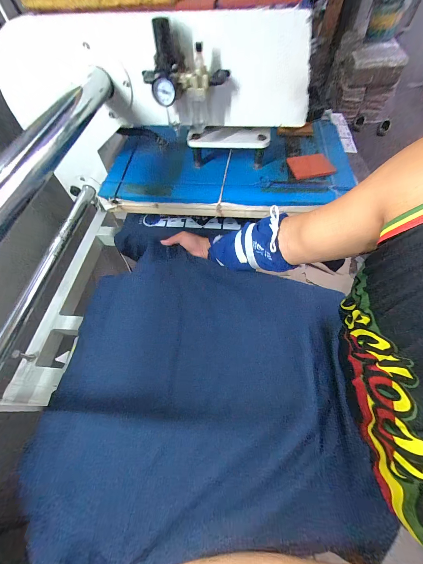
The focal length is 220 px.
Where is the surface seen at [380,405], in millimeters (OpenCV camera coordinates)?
(189, 139, 248)

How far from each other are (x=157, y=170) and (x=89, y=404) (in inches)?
21.13

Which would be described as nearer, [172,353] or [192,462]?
[192,462]

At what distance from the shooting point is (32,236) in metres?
0.677

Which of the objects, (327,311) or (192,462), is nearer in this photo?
(192,462)

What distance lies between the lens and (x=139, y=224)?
0.649 metres

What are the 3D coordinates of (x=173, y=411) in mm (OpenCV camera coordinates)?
(-71, 238, 408)

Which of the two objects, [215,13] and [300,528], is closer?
[300,528]

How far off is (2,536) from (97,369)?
41.5 centimetres

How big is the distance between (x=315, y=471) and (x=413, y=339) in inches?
11.71

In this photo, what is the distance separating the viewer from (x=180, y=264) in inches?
21.64

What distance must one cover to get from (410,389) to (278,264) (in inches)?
10.39

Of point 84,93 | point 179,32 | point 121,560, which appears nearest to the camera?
point 121,560

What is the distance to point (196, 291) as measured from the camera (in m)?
0.526

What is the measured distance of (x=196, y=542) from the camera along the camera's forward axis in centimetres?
31.0

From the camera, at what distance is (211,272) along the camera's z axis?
0.531 meters

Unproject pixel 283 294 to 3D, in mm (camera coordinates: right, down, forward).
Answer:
(165, 29, 509)

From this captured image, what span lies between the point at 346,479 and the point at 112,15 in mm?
806

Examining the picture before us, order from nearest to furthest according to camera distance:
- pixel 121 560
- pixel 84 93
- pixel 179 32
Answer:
pixel 121 560
pixel 179 32
pixel 84 93

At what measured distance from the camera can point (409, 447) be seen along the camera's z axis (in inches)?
7.60

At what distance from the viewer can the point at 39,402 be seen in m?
0.519

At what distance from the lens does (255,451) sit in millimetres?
377

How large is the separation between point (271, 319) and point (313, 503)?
0.298 meters
